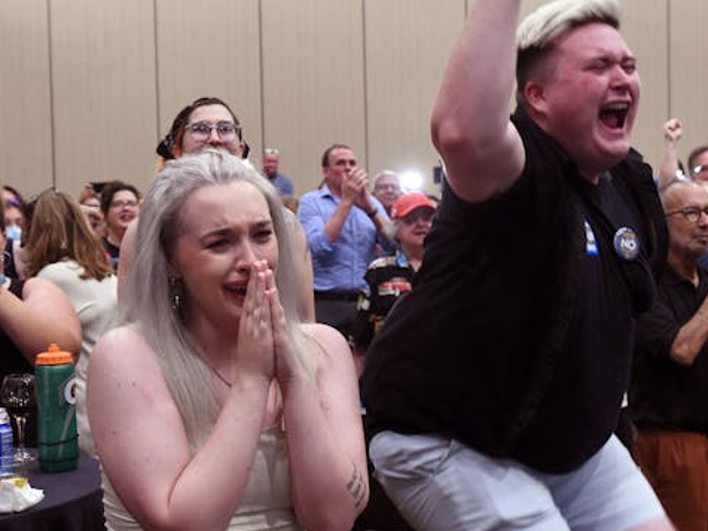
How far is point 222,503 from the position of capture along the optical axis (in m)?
1.43

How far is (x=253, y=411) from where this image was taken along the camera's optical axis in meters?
1.46

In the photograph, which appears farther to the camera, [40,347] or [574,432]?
[40,347]

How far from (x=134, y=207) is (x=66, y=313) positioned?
6.65ft

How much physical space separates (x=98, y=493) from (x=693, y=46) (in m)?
8.19

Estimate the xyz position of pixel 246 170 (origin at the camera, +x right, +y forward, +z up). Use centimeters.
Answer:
(-17, 165, 16)

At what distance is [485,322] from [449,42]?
7923 mm

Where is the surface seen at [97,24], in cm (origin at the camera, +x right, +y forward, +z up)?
(-228, 905, 214)

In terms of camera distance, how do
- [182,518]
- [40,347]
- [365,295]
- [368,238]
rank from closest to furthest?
[182,518] < [40,347] < [365,295] < [368,238]

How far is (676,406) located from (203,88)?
23.4 ft

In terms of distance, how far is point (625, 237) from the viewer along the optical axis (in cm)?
163

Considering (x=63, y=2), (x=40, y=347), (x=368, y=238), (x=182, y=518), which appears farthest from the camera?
(x=63, y=2)

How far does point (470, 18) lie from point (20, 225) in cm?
559

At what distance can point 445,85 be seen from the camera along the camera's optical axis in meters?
1.33

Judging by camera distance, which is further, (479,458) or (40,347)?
(40,347)

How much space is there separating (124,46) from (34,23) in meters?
0.79

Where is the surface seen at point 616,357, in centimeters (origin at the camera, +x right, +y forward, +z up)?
(42, 161, -15)

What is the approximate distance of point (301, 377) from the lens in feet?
4.88

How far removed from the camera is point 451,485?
1577 mm

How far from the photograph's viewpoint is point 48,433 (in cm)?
233

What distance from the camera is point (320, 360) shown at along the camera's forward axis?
1.64 metres

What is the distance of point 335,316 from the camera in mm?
5009

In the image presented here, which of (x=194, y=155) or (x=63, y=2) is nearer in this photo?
(x=194, y=155)
